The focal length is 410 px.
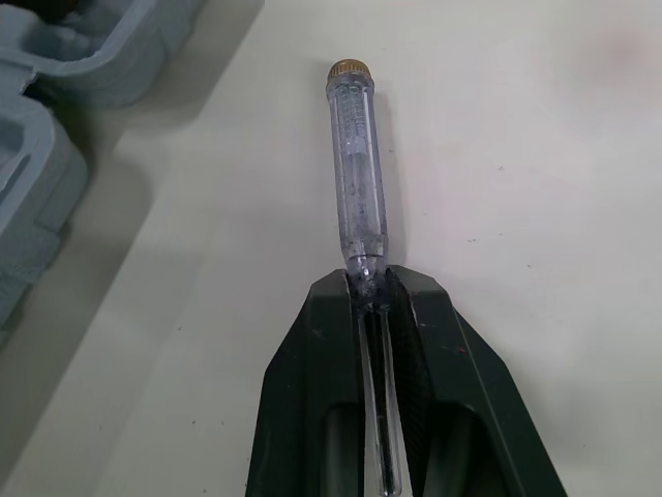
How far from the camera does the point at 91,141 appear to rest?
114 millimetres

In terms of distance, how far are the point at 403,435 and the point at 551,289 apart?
5.3cm

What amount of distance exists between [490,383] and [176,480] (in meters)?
0.07

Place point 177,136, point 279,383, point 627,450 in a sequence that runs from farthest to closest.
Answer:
point 177,136, point 627,450, point 279,383

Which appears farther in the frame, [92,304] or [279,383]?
[92,304]

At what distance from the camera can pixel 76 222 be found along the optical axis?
0.352ft

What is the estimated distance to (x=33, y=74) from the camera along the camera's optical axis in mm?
95

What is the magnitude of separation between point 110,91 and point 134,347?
0.222ft

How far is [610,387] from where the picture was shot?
0.09 metres

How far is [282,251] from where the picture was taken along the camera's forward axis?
0.10 meters

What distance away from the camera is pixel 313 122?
0.11 meters

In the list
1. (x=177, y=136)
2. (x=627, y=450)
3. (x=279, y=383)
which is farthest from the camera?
(x=177, y=136)

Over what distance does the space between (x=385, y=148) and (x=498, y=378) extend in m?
0.07

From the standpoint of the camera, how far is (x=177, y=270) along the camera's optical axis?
10.3 cm

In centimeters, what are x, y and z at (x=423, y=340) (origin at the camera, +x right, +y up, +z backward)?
(1.5, -1.5, -6.7)

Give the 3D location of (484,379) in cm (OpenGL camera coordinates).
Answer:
(2.3, -2.0, -6.2)

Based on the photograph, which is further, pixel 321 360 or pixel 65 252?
pixel 65 252

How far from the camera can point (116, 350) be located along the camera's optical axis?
0.319 ft

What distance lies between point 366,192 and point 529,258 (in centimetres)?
4.4

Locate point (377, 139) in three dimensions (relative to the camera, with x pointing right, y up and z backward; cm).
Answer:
(1.2, 3.1, -11.2)

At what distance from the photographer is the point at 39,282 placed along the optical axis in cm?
10.2

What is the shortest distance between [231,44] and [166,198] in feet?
0.17

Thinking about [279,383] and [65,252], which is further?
[65,252]
